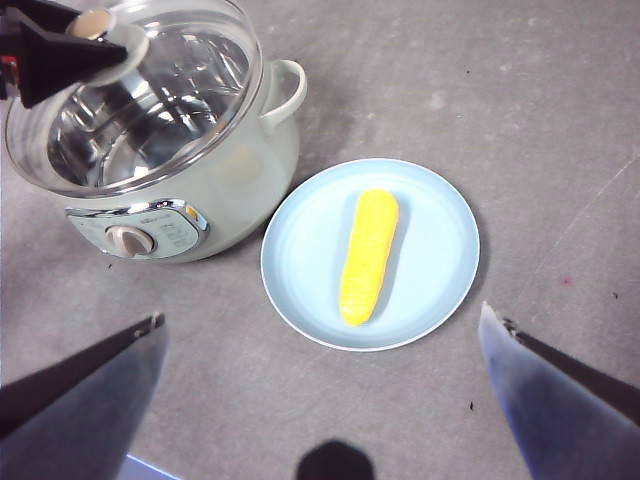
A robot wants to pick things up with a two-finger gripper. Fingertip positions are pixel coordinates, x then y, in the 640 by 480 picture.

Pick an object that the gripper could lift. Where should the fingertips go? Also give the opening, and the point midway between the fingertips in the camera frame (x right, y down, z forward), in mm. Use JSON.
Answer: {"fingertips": [[342, 255], [401, 265]], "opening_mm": 57, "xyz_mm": [40, 21, 417]}

